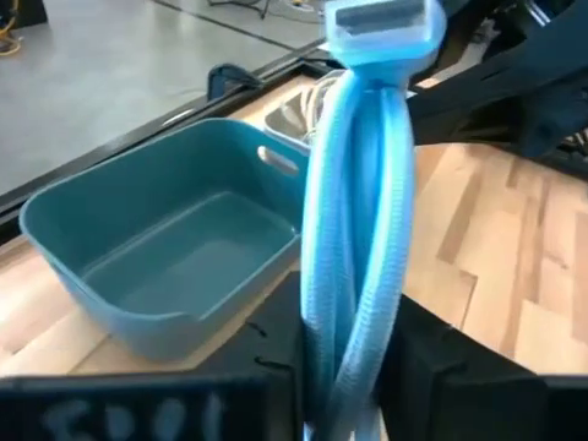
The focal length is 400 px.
Query: depth of the surface at [409, 174]
Report lengths in cm. Number only.
Result: 7.5
Query: depth of the surface at [328, 309]
Report lengths in cm. Number only.
Result: 7.3
Query: depth of the surface at [396, 404]
Report lengths in cm. Number only.
Result: 7.6
